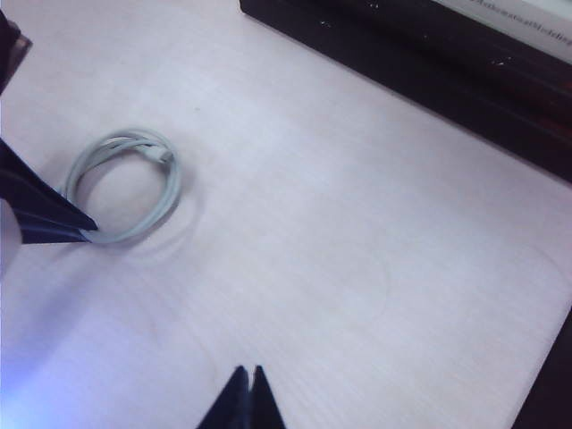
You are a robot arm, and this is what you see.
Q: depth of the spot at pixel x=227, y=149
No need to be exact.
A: 11 inches
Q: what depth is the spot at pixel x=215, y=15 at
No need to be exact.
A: 12 inches
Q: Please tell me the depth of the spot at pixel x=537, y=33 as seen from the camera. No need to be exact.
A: 9 inches
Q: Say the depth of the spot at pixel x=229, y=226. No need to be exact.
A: 10 inches
